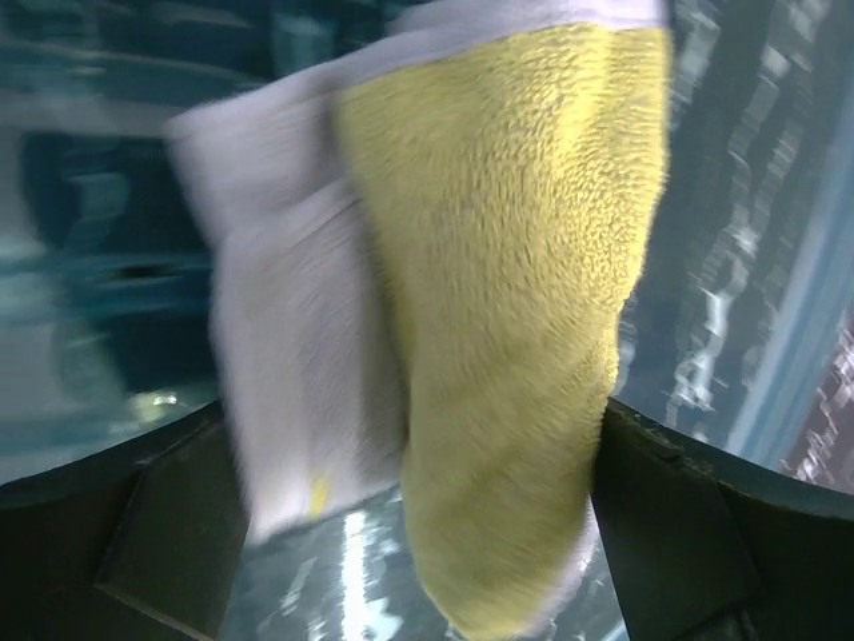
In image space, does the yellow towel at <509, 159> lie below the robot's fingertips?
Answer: No.
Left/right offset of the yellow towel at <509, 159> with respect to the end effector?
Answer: From here, 1.7cm right.
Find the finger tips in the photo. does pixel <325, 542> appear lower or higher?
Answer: Pixel <325, 542> is lower in the photo.
